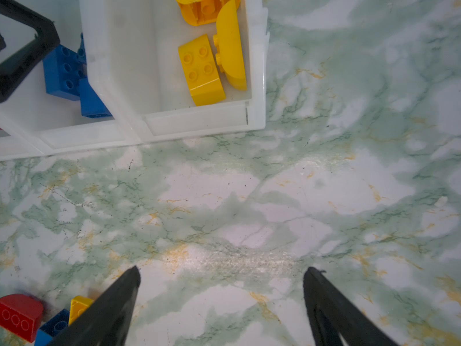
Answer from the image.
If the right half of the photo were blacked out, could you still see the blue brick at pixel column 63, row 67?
yes
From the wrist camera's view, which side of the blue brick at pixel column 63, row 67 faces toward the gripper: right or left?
right
